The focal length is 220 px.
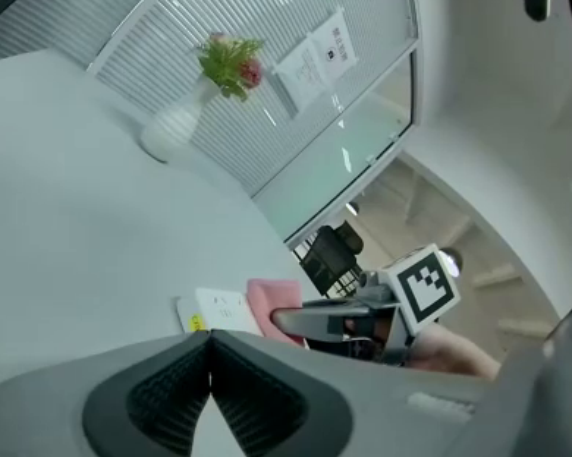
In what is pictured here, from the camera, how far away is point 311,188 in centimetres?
199.8

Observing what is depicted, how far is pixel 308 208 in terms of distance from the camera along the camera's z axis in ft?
7.12

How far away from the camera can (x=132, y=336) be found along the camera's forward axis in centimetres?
12.2

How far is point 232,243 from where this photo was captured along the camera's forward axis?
42.8 cm

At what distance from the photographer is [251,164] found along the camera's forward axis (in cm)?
123.0

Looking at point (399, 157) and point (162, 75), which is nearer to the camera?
point (162, 75)

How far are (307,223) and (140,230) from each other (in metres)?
2.09

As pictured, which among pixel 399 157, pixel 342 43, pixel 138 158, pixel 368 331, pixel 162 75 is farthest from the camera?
pixel 399 157

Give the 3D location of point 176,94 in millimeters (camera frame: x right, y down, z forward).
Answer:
(-394, -533, 704)

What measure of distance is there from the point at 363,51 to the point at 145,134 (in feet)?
4.50

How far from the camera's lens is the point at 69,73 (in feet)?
0.99

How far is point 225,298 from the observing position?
0.716ft

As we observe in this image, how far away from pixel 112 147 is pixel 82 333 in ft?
1.04

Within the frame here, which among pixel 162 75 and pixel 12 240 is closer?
pixel 12 240

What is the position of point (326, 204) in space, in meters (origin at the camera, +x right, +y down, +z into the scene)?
(0.410, -0.242, 2.305)

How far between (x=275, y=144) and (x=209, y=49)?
913mm

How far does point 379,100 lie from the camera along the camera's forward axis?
178.3 cm

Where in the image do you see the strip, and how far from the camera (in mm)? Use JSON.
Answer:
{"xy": [213, 309], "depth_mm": 187}
